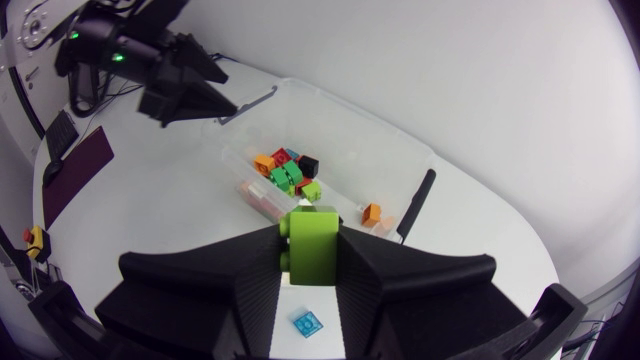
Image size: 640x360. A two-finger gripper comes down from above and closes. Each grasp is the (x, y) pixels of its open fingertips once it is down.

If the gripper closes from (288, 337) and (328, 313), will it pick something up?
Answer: Yes

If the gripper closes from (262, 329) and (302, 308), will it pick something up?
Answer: No

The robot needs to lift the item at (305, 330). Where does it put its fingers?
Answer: [[293, 334], [322, 314]]

